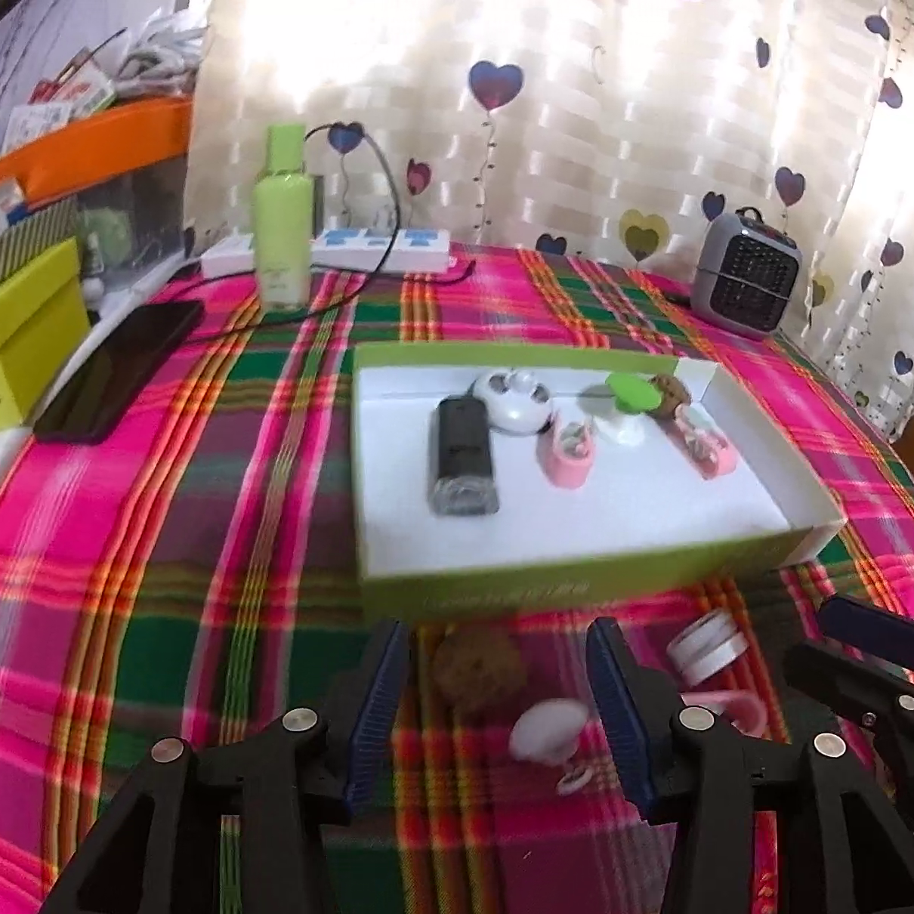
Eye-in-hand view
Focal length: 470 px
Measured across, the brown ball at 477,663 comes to 0.029 m.
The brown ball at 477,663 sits 0.138 m from the camera.
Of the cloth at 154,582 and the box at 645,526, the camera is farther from the box.
